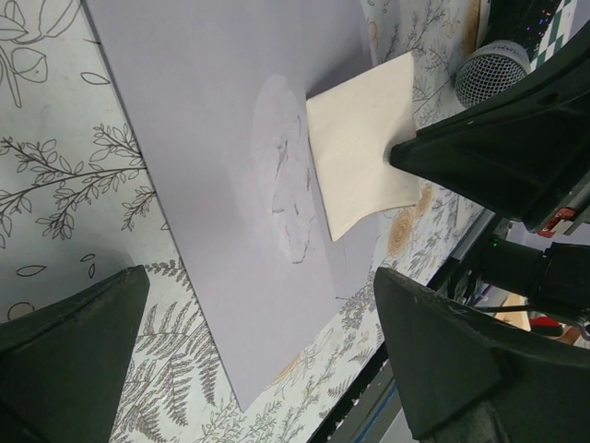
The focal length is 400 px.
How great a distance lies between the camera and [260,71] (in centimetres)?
16.6

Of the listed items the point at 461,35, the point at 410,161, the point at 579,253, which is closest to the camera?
the point at 410,161

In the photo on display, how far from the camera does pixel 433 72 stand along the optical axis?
0.296 metres

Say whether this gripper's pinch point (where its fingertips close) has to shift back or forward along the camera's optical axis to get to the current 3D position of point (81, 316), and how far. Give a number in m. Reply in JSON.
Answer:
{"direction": "back", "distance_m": 0.054}

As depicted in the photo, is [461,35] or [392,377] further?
[392,377]

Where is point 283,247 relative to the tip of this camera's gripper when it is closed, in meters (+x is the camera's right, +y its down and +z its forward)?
(0.008, -0.006, 0.065)

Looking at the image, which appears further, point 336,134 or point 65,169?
point 336,134

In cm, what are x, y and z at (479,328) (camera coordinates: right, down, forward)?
(4.1, 2.4, 9.1)

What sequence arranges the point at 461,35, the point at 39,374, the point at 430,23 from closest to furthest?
the point at 39,374 < the point at 430,23 < the point at 461,35

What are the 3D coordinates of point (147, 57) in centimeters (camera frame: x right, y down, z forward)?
(-4.9, -5.4, 12.7)

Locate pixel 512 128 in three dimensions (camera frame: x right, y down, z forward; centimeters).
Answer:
(11.1, -4.8, 21.3)

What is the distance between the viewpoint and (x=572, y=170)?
207 mm

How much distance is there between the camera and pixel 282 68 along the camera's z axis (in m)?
0.176

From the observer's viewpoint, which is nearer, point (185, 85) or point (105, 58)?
point (105, 58)

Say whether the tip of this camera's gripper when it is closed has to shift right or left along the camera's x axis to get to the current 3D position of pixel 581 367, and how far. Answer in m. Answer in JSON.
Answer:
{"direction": "right", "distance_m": 0.055}

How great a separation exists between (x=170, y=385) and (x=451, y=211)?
1.103ft

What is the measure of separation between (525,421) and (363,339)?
0.924ft

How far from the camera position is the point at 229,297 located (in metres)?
0.191

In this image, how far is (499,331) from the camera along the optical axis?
0.293ft

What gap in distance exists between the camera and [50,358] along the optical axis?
80 millimetres

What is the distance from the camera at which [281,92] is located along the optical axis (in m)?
0.179

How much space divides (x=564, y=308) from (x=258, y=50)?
47.1cm

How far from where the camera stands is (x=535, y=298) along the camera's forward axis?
19.43 inches

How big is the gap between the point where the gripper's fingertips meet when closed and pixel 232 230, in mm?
38

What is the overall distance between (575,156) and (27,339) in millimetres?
238

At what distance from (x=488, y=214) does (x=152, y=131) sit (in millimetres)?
495

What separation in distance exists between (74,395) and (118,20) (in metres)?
0.107
